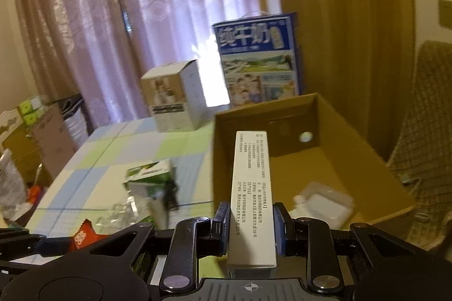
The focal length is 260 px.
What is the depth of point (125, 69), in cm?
148.2
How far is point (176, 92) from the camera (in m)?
0.66
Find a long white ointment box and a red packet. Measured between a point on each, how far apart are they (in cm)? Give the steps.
Long white ointment box: pixel (252, 194), depth ≈ 13.4 cm
Red packet: pixel (83, 239), depth ≈ 19.2 cm
Difference across the image ≈ 16.9 cm
Depth difference = 19.2 − 13.4 = 5.8 cm
Straight-line distance = √(difference across the image² + depth difference²) = √(16.9² + 5.8²) = 17.9 cm
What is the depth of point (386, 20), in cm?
70.2
